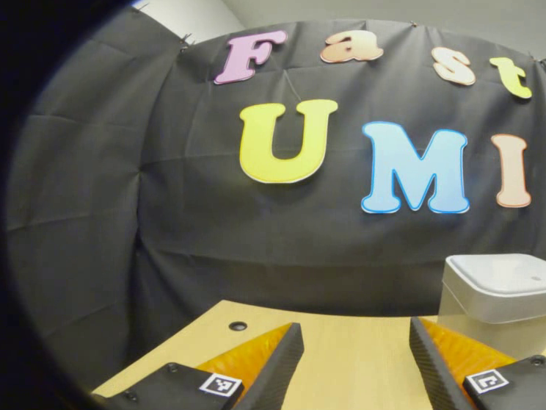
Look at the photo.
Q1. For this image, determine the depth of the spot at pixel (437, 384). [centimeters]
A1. Around 5.6 cm.

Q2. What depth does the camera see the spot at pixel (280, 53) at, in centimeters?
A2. Around 84.5 cm.

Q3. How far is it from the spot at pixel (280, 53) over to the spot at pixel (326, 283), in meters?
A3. Around 1.076 m.

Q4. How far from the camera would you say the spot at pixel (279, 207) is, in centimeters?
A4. Around 78.9 cm.

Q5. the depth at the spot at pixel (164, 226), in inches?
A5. Around 39.6 in.

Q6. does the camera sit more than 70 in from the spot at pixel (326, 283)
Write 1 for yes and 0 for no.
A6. 0

